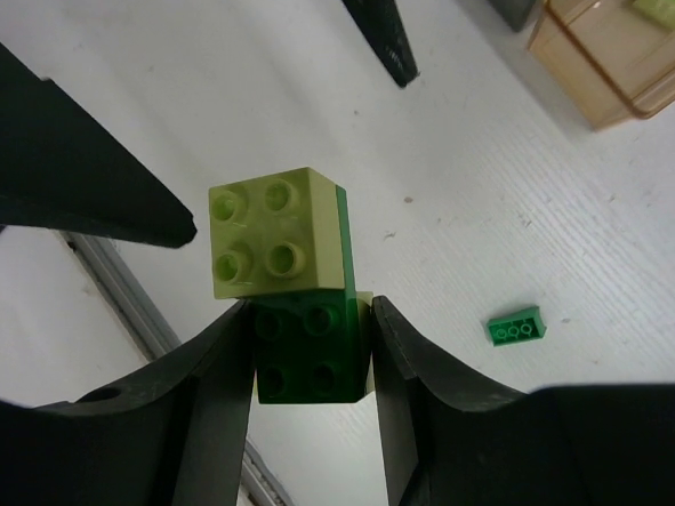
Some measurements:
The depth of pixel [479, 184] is 298 millimetres.
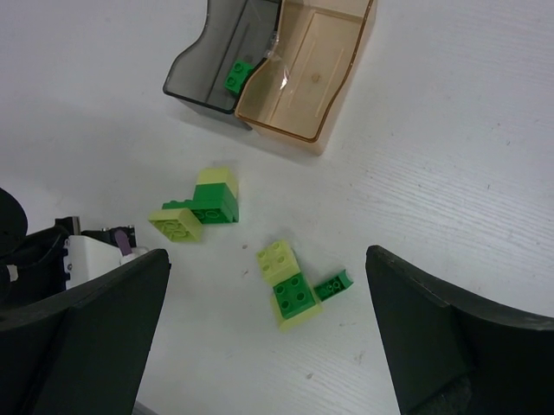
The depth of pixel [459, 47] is 328 millimetres.
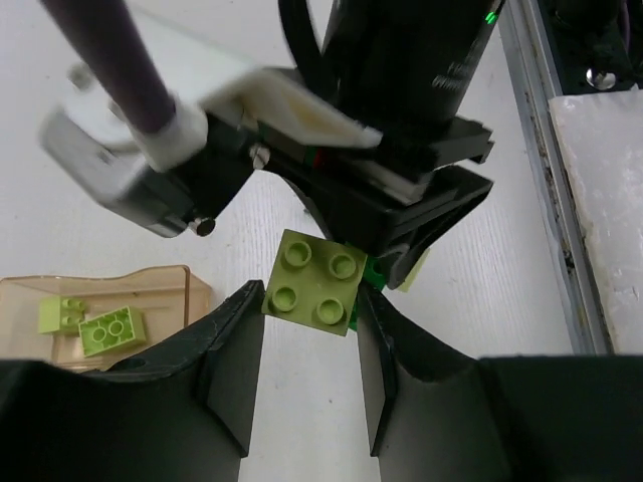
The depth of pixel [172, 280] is 352 millimetres.
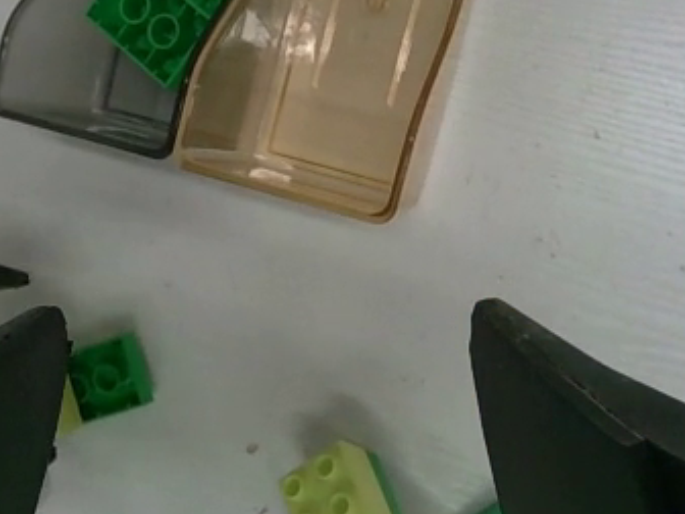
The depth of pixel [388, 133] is 318 millimetres.
